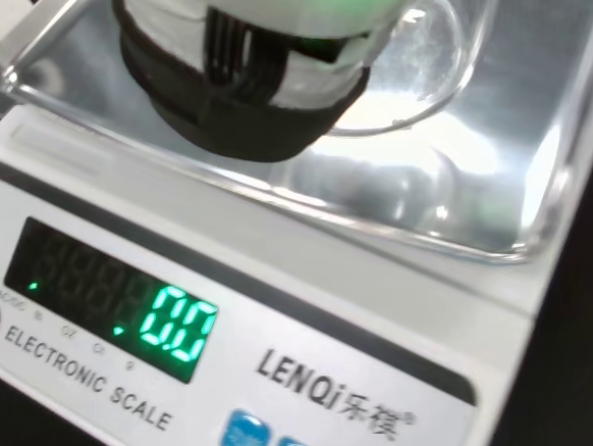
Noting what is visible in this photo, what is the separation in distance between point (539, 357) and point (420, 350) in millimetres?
66

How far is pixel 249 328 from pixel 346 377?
0.104ft

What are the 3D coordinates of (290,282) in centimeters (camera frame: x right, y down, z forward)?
(-0.2, 1.7, 18.2)

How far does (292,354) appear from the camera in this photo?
0.585 feet

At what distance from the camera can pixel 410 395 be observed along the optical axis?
6.63 inches

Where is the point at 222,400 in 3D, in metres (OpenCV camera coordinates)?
(-0.022, 0.052, 0.182)

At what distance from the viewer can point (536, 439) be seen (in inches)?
7.84

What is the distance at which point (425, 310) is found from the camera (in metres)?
0.174

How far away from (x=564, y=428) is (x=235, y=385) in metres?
0.107

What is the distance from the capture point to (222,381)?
0.183 meters

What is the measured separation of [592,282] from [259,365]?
125 mm

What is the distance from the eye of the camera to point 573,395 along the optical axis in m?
0.206

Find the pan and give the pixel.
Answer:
(472,191)

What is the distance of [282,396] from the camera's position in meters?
0.178

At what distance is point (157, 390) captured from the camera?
0.189m
